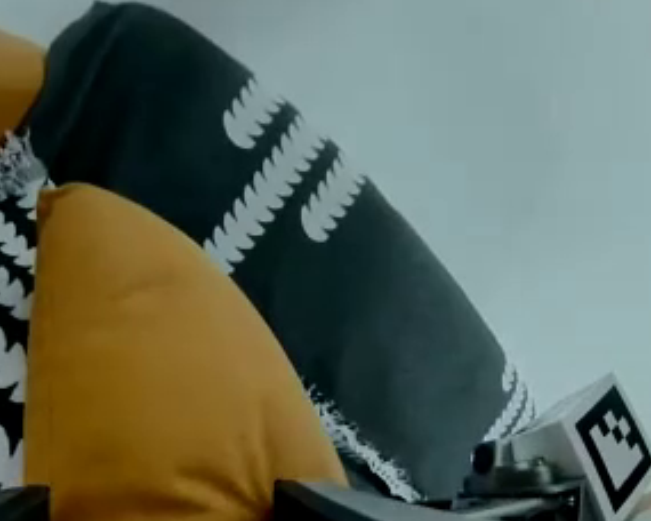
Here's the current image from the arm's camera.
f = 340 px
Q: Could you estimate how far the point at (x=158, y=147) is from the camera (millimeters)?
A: 324
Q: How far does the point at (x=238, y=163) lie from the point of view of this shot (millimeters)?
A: 369
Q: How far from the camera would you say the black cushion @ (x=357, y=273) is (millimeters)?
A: 455
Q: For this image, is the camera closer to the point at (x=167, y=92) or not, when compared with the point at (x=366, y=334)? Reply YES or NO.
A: YES
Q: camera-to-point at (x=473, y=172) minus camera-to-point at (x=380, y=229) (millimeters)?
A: 76
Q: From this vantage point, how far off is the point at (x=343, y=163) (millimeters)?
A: 445
